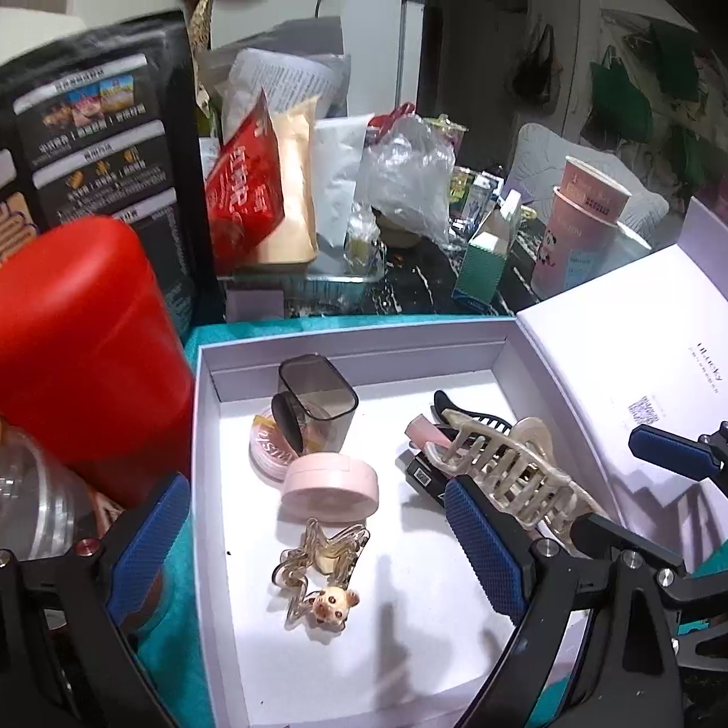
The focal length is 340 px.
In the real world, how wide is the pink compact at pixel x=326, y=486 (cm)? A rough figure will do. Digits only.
5
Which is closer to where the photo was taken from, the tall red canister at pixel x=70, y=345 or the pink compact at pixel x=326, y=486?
tall red canister
